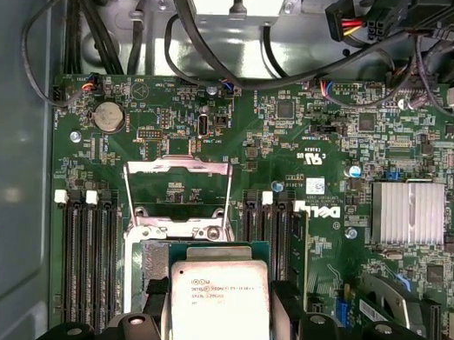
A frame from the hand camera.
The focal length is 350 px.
Q1. The finned heatsink — how wide is it in reality?
[a] 0.5 inches
[b] 0.7 inches
[c] 1.8 inches
[d] 1.1 inches
A1. [c] 1.8 inches

Q2. From where this photo was taken, how far away is the finned heatsink?
[a] 17.3 inches
[b] 9.0 inches
A2. [b] 9.0 inches

